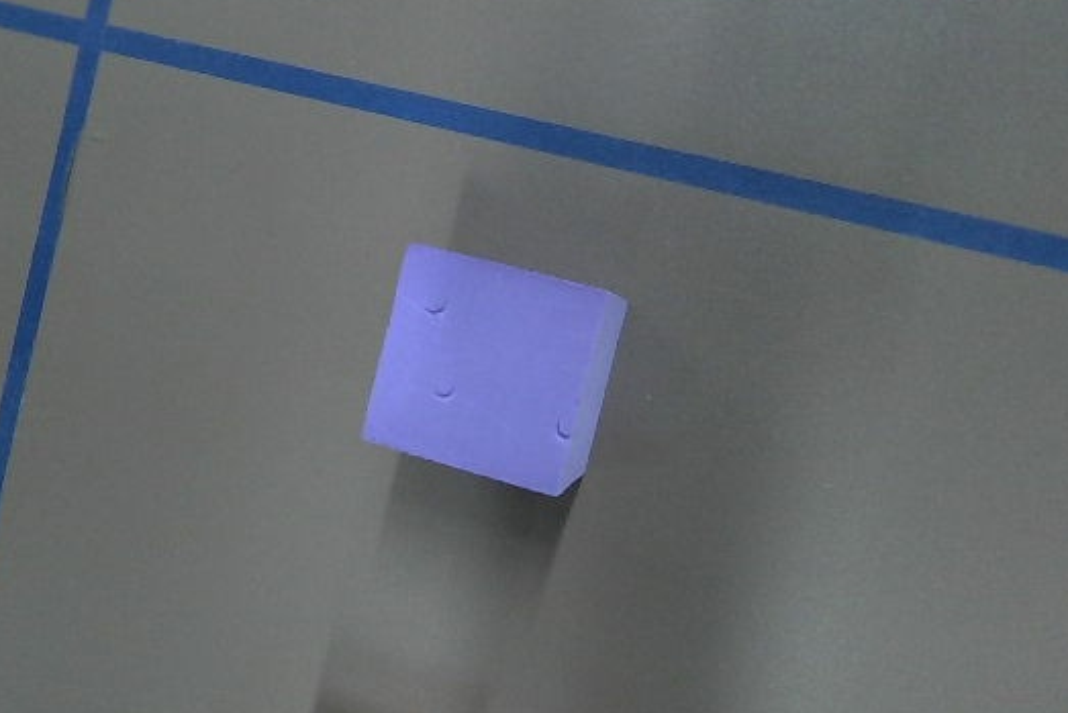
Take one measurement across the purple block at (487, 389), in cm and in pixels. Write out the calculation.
Physical size ~ 6.0 cm
Opposite edges: (467, 471), (519, 267)
Apparent size = sqrt((519 - 467)**2 + (471 - 267)**2) = 211 px
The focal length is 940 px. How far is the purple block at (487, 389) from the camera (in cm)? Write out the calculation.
Depth = focal length * physical size / apparent size = 940 * 6.0 / 211 = 26.7 cm
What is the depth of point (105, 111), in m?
0.363
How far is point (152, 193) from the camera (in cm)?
35.9
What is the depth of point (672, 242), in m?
0.312
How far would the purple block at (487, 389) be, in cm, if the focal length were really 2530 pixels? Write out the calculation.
Depth = focal length * physical size / apparent size = 2530 * 6.0 / 211 = 71.9 cm
